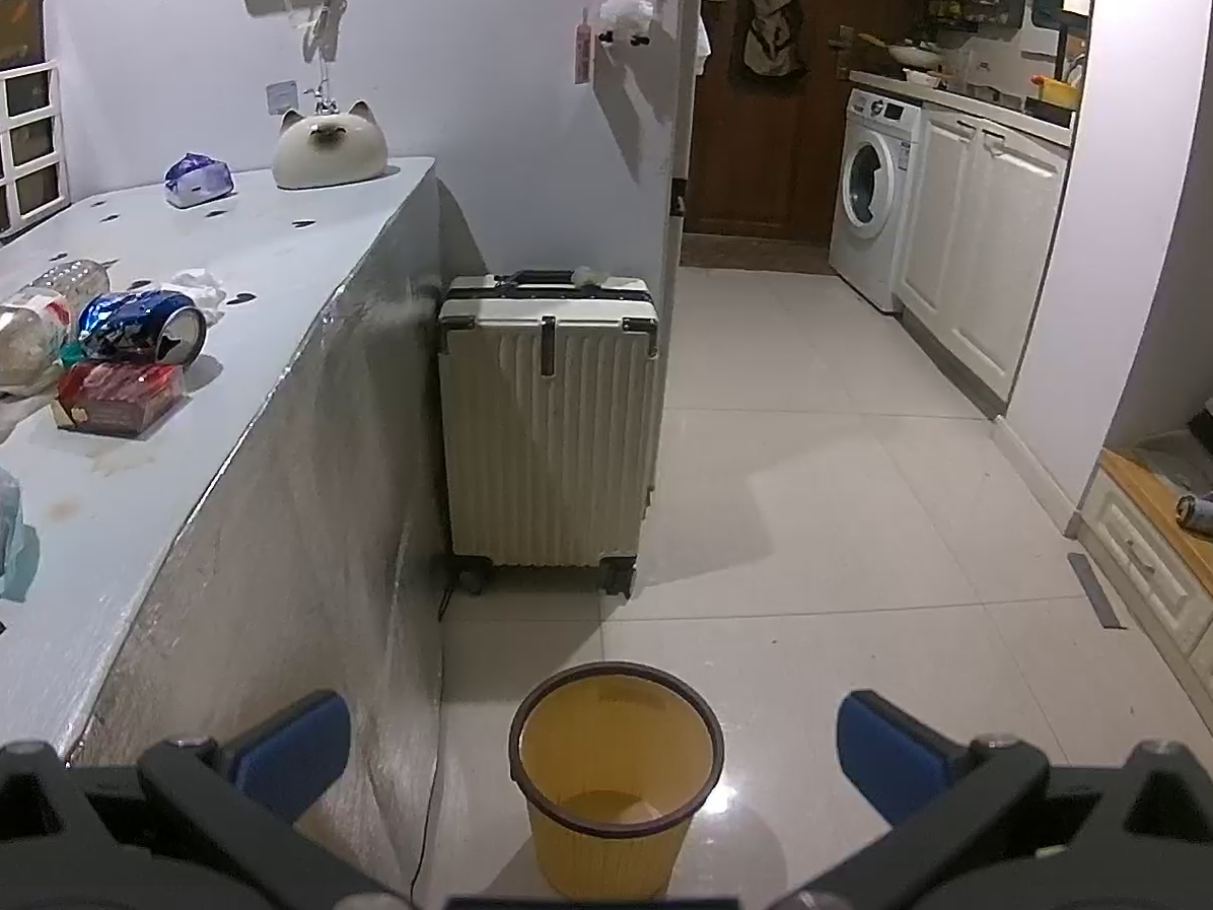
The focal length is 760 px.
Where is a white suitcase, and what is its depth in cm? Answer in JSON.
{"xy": [552, 366], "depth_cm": 115.5}
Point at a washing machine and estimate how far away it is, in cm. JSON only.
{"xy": [884, 129], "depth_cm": 248.1}
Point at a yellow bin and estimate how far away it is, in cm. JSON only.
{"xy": [614, 747], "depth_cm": 101.0}
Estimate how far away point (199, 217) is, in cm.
87.8
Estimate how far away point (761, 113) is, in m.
2.965
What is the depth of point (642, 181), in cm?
120.4
